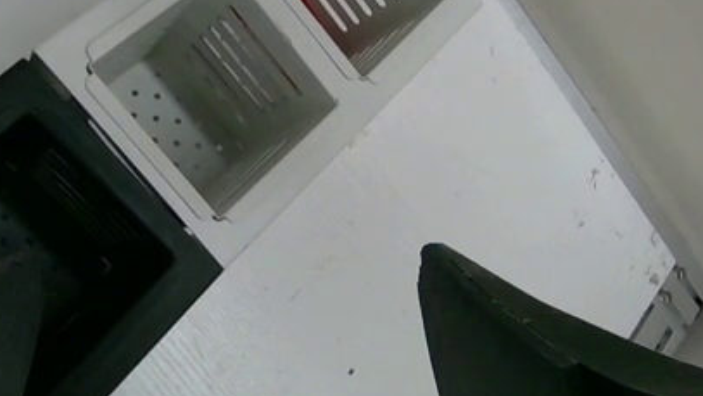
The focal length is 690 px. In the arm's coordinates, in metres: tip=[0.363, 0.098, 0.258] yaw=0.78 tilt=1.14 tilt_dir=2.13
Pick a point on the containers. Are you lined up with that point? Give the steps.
Containers: at (351, 99)
Going straight down, the gripper lands at: (96, 292)
Error right in the picture ≈ 0.099 m
Error up in the picture ≈ 0.081 m
Picture right, in the arm's axes = (cos(yaw), sin(yaw)) = (cos(0.78), sin(0.78)) = (0.711, 0.703)
Picture up, in the arm's axes = (-sin(yaw), cos(yaw)) = (-0.703, 0.711)
Move = error right · picture right + error up · picture up = 0.099 · (0.711, 0.703) + 0.081 · (-0.703, 0.711) = (0.013, 0.127) m
Goal = tip + move = (0.363, 0.098) + (0.013, 0.127) = (0.376, 0.225) m
Distance to move = √(0.013² + 0.127²) = 0.128 m
Lined up (within 0.02 m)? 0.128 ≥ 0.02, so no
